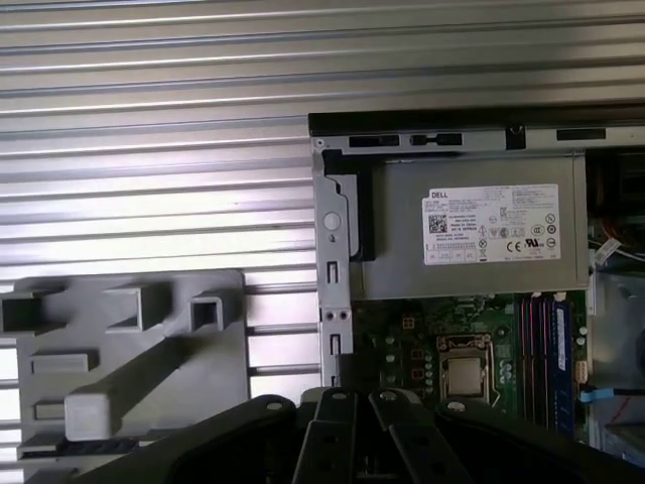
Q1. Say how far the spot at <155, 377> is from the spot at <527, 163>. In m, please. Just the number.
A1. 0.313

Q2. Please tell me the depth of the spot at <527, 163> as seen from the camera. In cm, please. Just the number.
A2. 22.3

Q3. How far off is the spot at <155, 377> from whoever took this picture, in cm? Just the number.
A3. 32.5

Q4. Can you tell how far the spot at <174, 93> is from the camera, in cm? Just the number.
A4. 37.4

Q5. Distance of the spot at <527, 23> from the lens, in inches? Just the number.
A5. 14.4

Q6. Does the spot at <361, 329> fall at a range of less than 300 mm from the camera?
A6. no

